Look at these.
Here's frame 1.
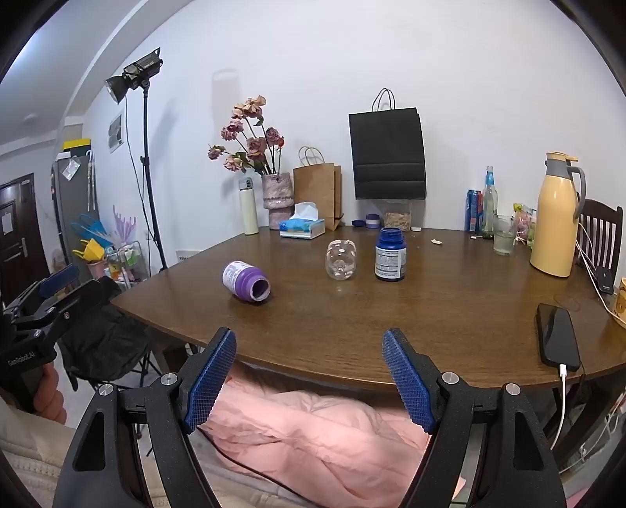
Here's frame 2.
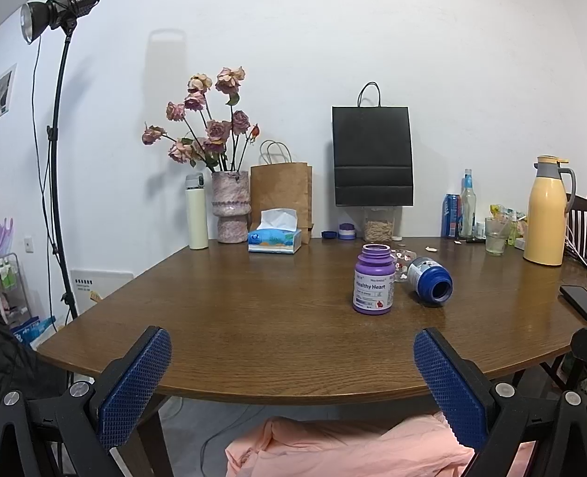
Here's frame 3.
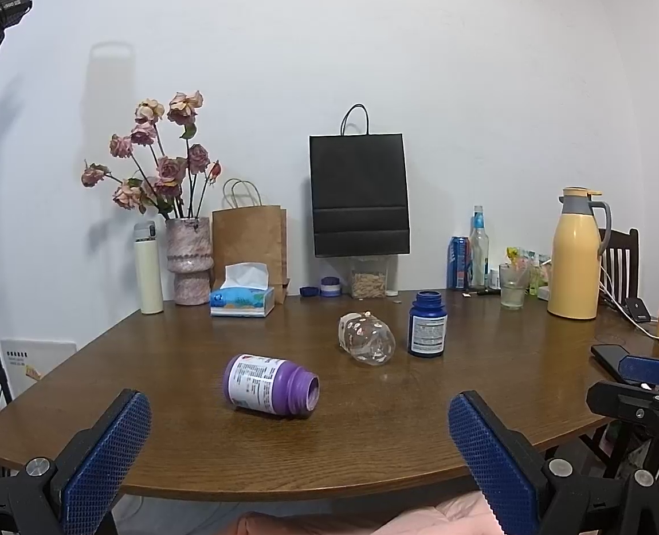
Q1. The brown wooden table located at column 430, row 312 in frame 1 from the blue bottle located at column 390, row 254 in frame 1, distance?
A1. The distance separating the brown wooden table located at column 430, row 312 in frame 1 and the blue bottle located at column 390, row 254 in frame 1 is roughly 144 millimetres.

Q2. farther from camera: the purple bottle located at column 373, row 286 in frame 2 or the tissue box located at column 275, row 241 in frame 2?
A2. Between the purple bottle located at column 373, row 286 in frame 2 and the tissue box located at column 275, row 241 in frame 2, the greater distance from the camera belongs to the tissue box.

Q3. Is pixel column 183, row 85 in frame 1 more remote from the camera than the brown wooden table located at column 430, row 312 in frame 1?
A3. yes

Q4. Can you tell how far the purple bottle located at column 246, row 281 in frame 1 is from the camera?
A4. The purple bottle located at column 246, row 281 in frame 1 appears at a camera distance of 397 millimetres.

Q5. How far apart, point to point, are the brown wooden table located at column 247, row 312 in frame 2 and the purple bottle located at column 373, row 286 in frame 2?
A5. The Euclidean distance from the brown wooden table located at column 247, row 312 in frame 2 to the purple bottle located at column 373, row 286 in frame 2 measures 199 millimetres.

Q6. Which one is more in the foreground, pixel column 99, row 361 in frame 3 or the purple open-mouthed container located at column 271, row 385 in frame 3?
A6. Comparing pixel column 99, row 361 in frame 3 and the purple open-mouthed container located at column 271, row 385 in frame 3, the smaller distance from the camera belongs to the purple open-mouthed container located at column 271, row 385 in frame 3.

